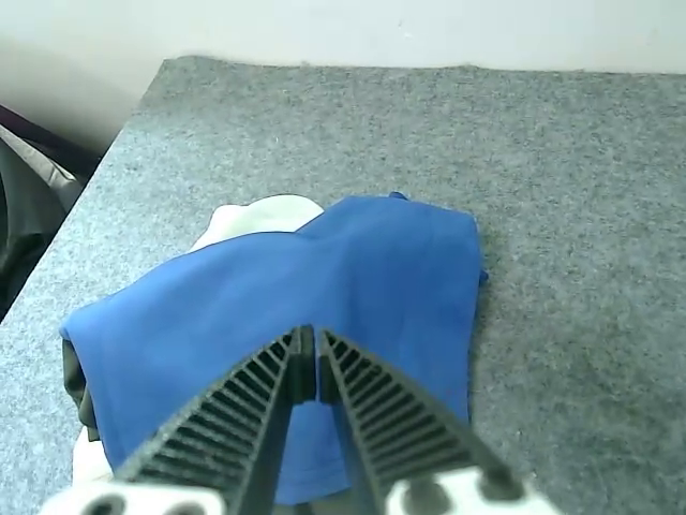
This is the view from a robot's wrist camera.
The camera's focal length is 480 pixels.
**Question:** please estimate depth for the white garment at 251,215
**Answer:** 0.392 m.

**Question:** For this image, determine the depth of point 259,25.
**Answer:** Maybe 0.534 m.

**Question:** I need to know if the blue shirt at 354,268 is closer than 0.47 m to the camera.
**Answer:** Yes

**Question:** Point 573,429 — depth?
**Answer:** It's 0.321 m away.

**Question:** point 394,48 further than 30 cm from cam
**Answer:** Yes

